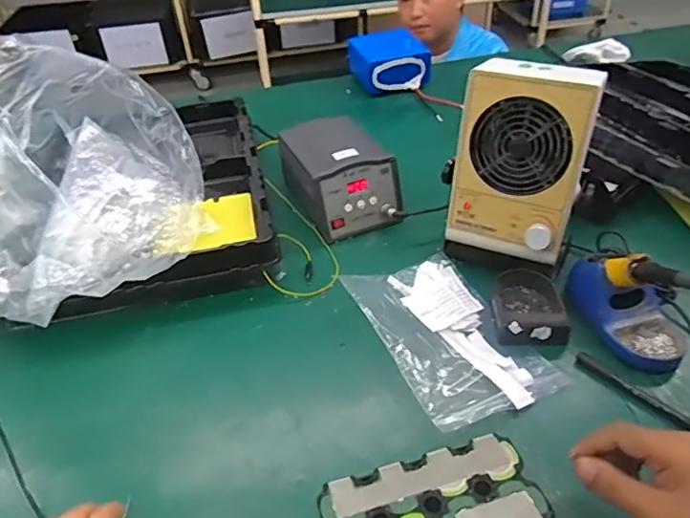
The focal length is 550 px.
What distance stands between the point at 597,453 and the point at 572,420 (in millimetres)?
139

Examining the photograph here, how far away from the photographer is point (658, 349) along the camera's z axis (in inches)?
23.10

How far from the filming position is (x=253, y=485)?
51.4cm

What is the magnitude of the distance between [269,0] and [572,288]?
2088 mm

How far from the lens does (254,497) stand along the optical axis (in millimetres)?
504

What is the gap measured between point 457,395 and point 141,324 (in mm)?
381

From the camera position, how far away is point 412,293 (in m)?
0.672

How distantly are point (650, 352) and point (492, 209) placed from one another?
230 mm

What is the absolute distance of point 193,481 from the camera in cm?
52.1

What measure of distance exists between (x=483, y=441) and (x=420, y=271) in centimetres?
33.9

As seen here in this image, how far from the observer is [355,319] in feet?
2.160

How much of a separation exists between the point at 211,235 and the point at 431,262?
0.287 meters

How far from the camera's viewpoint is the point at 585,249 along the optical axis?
73.0 centimetres

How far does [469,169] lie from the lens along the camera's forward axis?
65.2 cm

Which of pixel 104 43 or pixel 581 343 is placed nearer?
pixel 581 343

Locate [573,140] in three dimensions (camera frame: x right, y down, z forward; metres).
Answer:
(0.245, -0.126, 0.585)

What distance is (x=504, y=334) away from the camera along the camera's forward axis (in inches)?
24.39

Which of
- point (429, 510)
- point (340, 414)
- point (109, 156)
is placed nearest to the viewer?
point (429, 510)

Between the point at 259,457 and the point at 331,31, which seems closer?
the point at 259,457

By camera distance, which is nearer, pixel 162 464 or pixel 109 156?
pixel 162 464

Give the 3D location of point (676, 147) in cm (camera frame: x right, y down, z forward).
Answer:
(45.2, -15.2, 74.6)

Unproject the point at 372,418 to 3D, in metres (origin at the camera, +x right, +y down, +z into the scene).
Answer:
(0.027, 0.159, 0.546)

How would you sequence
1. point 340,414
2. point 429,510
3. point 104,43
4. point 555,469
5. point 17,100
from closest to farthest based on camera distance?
point 429,510 → point 555,469 → point 340,414 → point 17,100 → point 104,43
